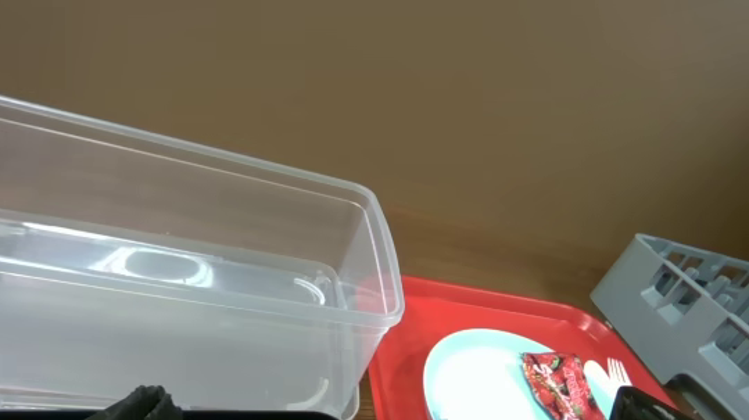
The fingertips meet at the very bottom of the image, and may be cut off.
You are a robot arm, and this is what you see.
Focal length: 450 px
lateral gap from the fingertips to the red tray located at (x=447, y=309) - 5.3 centimetres to the right
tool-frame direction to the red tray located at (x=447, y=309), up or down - down
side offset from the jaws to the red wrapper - 14.0 centimetres to the right
